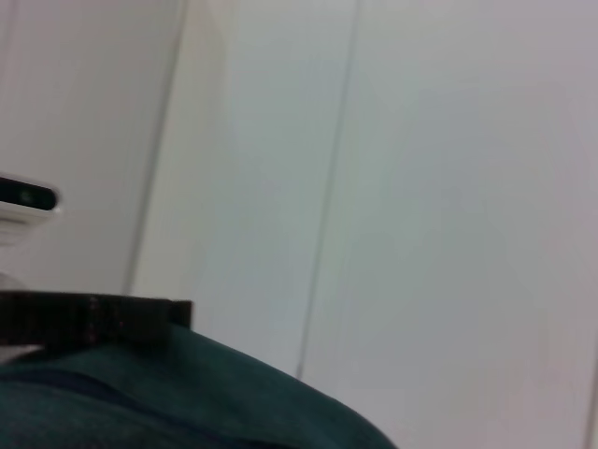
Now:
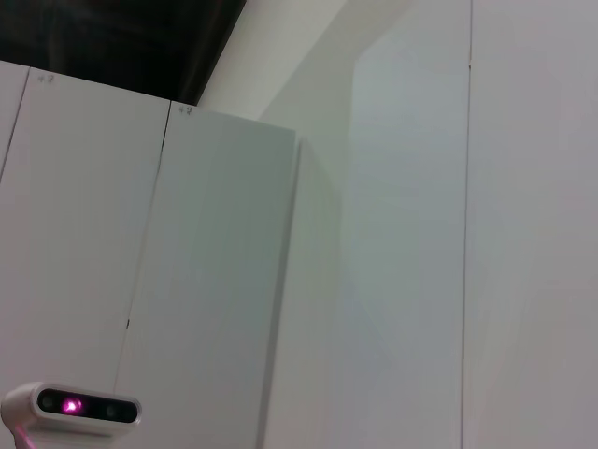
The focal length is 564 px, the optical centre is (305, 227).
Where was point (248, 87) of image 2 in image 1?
out of view
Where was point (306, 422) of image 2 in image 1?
[171, 277]
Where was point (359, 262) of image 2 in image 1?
[233, 120]
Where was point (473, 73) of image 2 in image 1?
out of view
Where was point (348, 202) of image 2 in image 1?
[227, 54]
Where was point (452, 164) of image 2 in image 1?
[336, 19]
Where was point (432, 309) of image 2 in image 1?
[299, 171]
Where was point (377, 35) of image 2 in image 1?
out of view
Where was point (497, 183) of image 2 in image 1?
[376, 44]
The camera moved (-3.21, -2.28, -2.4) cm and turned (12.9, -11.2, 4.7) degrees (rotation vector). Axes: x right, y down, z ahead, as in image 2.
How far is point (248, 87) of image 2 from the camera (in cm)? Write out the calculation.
Match in image 1: out of view, so can't triangulate
Depth ~ 242.3 cm
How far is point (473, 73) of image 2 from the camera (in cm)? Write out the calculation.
Match in image 1: out of view, so can't triangulate
Depth ~ 83.0 cm
